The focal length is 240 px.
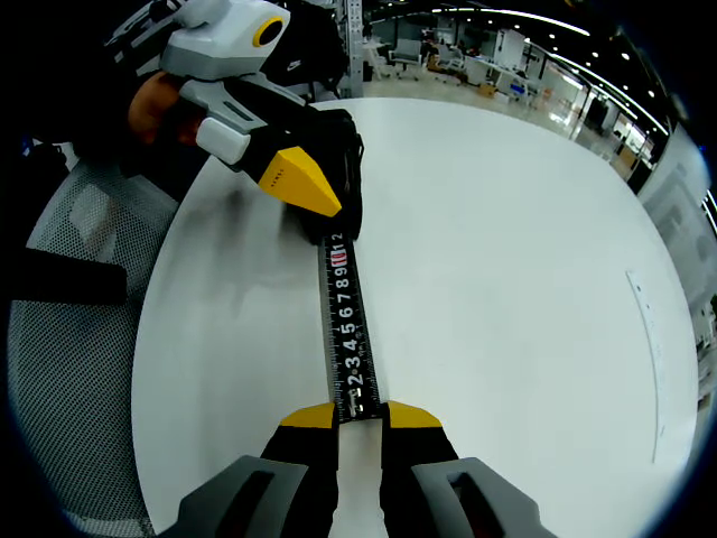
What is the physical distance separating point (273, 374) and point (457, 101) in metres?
3.475

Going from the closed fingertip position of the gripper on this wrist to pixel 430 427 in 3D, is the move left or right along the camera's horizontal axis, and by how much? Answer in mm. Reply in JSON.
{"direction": "right", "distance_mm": 23}

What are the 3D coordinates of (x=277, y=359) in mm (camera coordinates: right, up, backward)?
(-55, -46, -141)

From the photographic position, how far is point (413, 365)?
13.8 centimetres

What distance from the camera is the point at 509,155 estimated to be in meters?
0.259

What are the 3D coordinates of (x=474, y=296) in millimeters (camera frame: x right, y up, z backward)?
(81, -7, -159)

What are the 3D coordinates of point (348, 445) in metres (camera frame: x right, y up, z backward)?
(-0.008, -0.092, -0.116)

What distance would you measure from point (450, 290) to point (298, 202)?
0.118 metres

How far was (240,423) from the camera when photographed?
0.119 metres

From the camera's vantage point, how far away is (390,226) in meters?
0.189

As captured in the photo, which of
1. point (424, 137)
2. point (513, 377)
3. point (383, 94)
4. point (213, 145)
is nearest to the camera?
point (213, 145)

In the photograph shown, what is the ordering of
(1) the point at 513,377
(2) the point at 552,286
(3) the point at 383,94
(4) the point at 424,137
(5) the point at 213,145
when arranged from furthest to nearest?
(3) the point at 383,94 > (4) the point at 424,137 > (2) the point at 552,286 > (1) the point at 513,377 > (5) the point at 213,145

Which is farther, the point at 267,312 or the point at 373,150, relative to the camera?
the point at 373,150

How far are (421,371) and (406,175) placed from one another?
0.187m

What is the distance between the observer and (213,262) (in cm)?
17.7

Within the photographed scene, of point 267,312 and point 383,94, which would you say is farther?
point 383,94

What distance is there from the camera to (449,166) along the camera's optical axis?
231mm

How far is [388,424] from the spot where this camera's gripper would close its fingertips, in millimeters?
41

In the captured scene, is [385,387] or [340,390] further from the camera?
[385,387]

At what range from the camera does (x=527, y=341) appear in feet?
0.465

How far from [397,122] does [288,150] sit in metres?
0.261

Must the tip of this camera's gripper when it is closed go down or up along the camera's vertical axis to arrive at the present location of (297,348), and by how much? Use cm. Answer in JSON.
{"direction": "up", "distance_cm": 2.3}

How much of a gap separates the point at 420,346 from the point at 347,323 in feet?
0.165

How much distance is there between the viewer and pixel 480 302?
157mm

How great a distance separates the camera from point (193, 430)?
0.112m

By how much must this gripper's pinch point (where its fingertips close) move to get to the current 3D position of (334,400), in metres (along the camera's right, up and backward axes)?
(-0.020, -0.005, -0.003)

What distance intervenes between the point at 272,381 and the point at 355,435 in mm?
61
